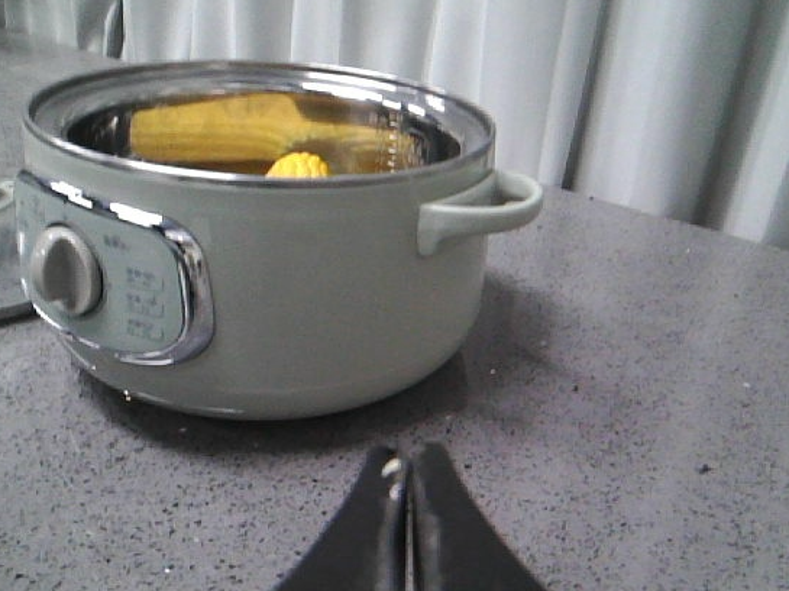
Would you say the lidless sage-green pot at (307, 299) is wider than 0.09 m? Yes
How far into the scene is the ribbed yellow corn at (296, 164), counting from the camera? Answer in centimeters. Roughly 45.2 cm
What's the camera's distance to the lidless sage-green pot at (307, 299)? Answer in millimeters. Roughly 297 mm
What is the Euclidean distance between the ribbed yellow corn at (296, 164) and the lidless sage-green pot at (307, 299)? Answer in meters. Roughly 0.180 m
